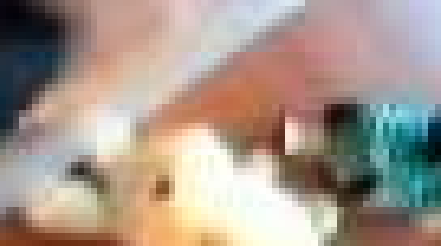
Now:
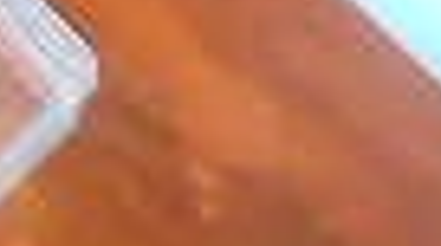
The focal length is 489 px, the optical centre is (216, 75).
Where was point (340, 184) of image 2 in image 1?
hidden
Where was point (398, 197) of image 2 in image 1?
out of view
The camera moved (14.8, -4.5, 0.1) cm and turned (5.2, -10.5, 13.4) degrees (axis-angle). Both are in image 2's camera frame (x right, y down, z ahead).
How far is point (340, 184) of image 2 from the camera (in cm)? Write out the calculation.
Same point in image 1: hidden, so can't triangulate
Estimated depth ≈ 34.8 cm
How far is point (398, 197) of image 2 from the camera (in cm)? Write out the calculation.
Same point in image 1: out of view, so can't triangulate
Estimated depth ≈ 34.7 cm
